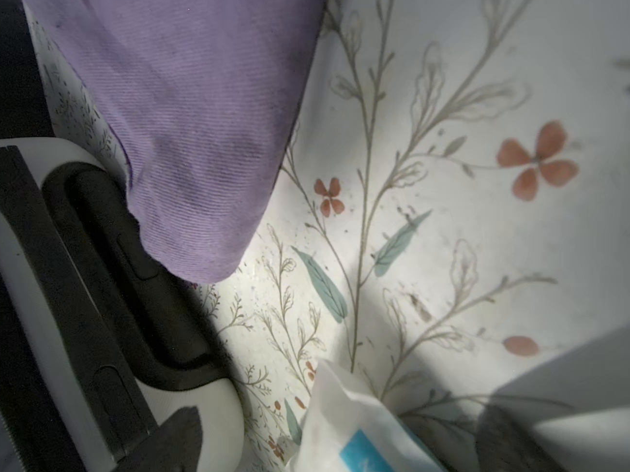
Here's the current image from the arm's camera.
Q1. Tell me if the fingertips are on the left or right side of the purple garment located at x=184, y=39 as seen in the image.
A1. right

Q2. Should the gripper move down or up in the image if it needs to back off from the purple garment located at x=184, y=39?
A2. down

